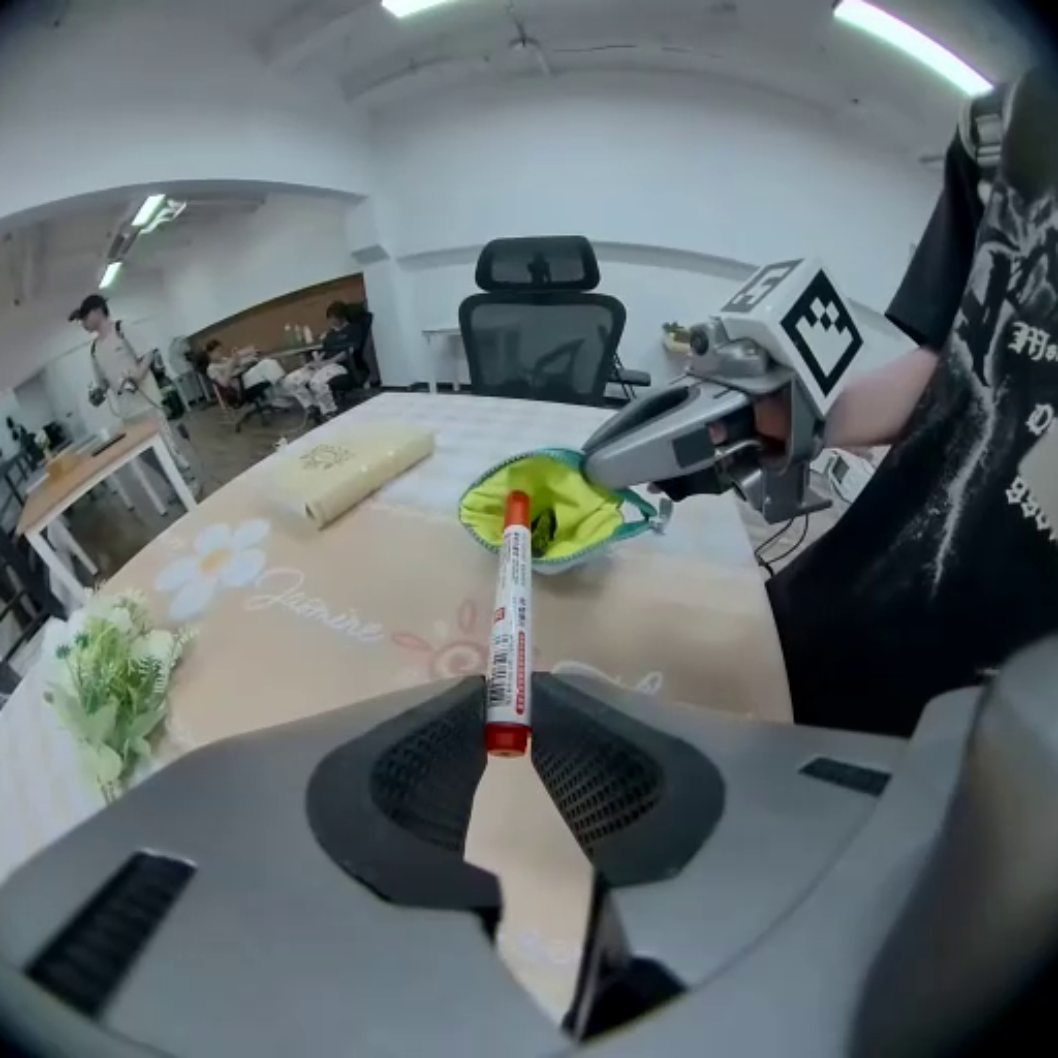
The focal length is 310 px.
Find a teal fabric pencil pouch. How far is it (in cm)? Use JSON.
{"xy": [554, 509], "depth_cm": 19.4}
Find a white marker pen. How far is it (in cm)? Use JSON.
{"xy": [511, 610], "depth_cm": 13.1}
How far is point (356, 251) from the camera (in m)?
2.47
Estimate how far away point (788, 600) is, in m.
0.24
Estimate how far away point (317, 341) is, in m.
3.03
